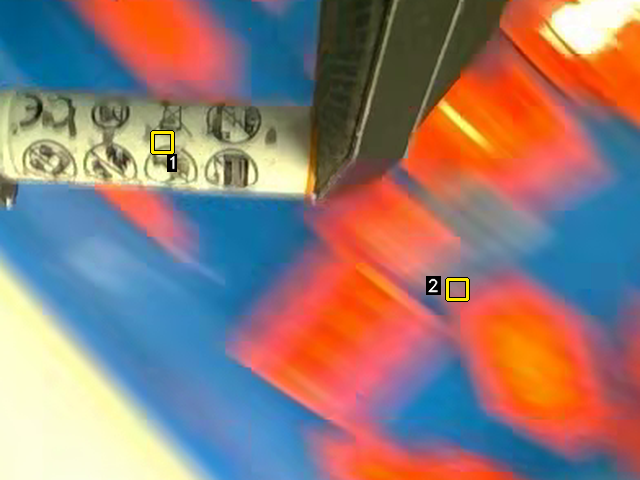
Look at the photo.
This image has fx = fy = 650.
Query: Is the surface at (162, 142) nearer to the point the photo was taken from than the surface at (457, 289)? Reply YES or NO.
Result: YES
